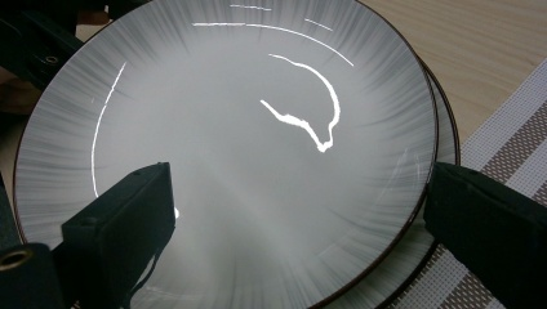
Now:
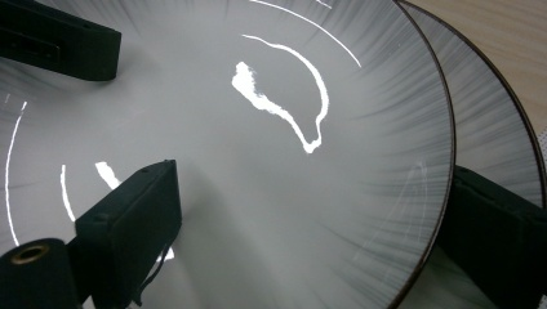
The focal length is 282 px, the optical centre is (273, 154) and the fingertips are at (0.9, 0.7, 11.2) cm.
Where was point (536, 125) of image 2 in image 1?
[471, 124]
